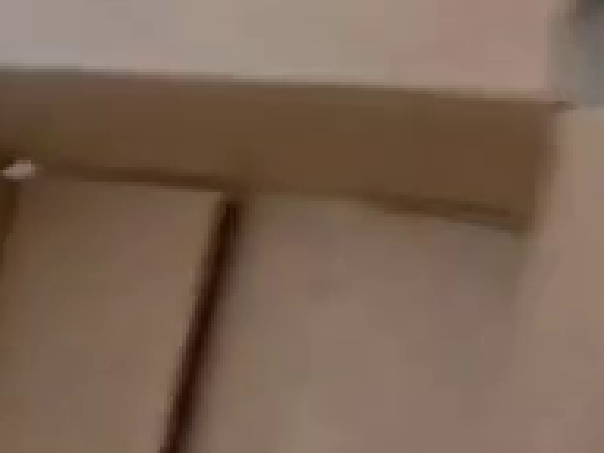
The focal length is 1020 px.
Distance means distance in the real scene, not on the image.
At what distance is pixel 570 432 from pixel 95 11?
0.461 ft

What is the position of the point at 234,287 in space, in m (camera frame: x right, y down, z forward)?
(-0.018, 0.018, 0.315)

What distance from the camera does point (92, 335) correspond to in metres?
0.342

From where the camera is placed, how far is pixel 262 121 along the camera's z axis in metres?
0.224

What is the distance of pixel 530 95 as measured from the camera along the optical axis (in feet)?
0.513

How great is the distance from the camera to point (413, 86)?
0.171 metres

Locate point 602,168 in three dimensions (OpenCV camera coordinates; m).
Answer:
(0.040, -0.008, 0.135)

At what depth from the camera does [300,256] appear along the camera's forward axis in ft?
0.990

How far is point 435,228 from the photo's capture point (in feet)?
0.901

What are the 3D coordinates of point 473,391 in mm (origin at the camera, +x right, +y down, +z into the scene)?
(42, 41, 252)

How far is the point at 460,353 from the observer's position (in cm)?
25.8

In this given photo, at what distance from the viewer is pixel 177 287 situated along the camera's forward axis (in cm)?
32.3

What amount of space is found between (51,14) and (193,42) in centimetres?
4.2

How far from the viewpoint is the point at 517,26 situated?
15.9 centimetres
